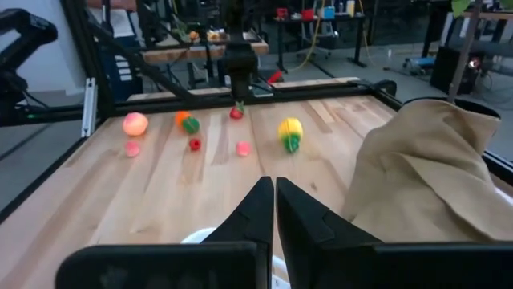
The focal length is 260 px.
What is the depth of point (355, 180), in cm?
39.5
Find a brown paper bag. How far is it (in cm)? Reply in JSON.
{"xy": [425, 197], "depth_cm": 29.4}
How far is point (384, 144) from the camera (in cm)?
39.7
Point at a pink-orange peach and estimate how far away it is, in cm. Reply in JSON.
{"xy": [136, 120], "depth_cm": 57.1}
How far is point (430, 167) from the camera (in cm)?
32.2
